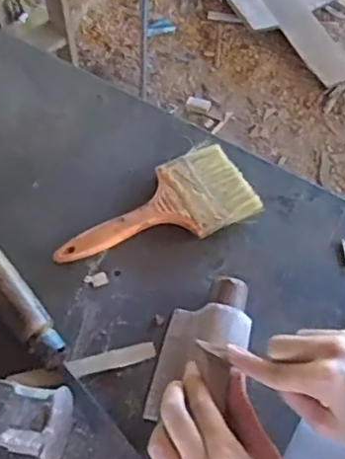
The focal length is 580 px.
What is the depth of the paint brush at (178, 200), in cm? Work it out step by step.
Edges: (52, 259), (241, 173)
Actual span parallel to the image plane ≈ 19.6 cm
Apparent span = √((241 − 52)² + (259 − 173)²) = 208 px
Depth = focal length × actual span ÷ apparent span = 580 × 19.6 ÷ 208 = 54.7 cm
